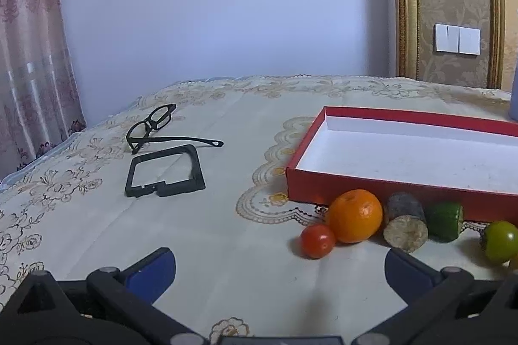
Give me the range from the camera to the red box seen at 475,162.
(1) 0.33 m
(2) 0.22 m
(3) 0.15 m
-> 1
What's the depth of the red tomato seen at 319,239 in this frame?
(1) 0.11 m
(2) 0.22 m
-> 2
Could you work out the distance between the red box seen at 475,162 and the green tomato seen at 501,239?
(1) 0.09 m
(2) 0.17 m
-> 2
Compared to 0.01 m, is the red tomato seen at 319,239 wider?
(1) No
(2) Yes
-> 2
